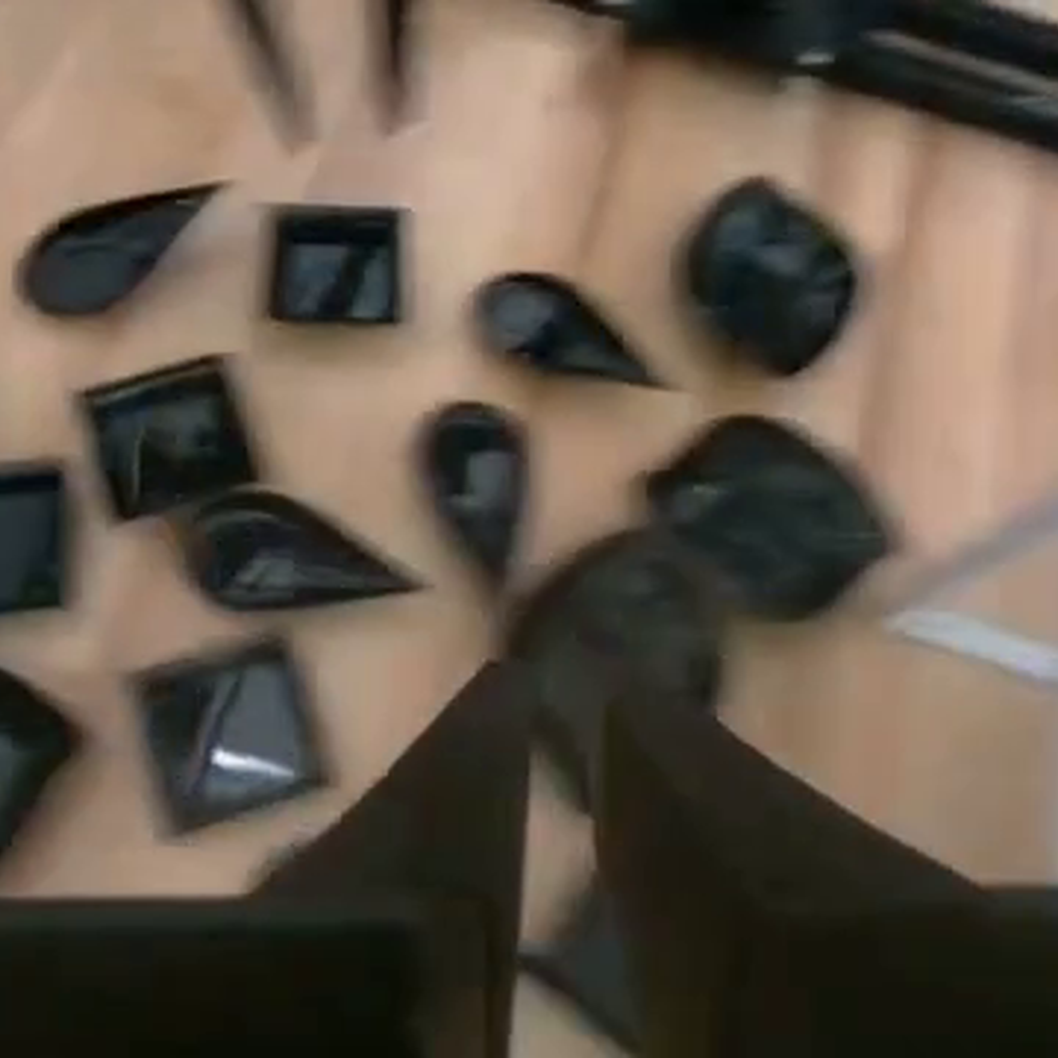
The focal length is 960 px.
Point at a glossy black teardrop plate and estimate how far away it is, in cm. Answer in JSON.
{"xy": [92, 254], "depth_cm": 40.7}
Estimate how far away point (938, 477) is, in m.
0.424
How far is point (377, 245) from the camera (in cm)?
42.5
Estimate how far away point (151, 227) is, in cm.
40.7
